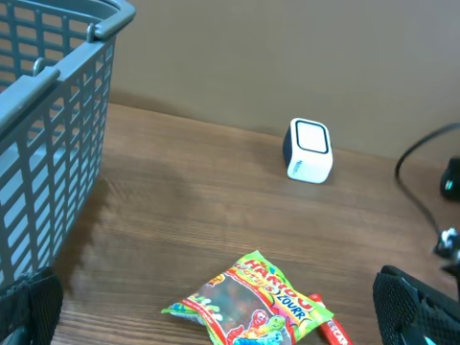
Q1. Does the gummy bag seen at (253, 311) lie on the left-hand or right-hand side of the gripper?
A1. right

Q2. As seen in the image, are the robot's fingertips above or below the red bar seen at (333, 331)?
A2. above

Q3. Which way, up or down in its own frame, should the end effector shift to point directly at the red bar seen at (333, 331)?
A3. down

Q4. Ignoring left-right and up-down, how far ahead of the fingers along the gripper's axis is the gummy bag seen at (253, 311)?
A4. about 18.0 cm

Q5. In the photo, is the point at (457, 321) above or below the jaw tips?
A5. below

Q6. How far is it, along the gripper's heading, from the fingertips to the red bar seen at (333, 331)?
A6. about 19.6 cm

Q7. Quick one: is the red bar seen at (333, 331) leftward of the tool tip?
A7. no

